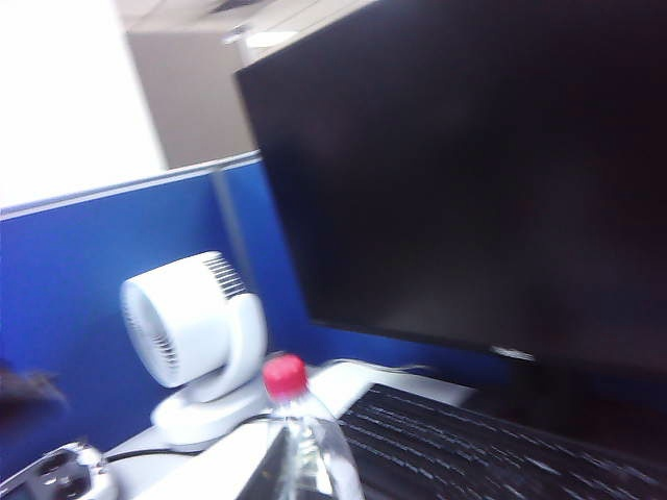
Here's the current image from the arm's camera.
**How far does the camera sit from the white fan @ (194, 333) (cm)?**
74.2

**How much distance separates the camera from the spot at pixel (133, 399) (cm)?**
89.4

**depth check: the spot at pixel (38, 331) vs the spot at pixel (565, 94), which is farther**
spot at pixel (38, 331)

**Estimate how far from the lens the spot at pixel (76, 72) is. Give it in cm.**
168.7

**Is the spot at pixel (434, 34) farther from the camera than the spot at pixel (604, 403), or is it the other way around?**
spot at pixel (604, 403)

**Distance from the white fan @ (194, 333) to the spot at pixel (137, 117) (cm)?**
138.3

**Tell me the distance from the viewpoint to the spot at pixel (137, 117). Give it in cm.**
183.6

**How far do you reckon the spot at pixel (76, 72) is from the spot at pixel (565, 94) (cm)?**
180.2

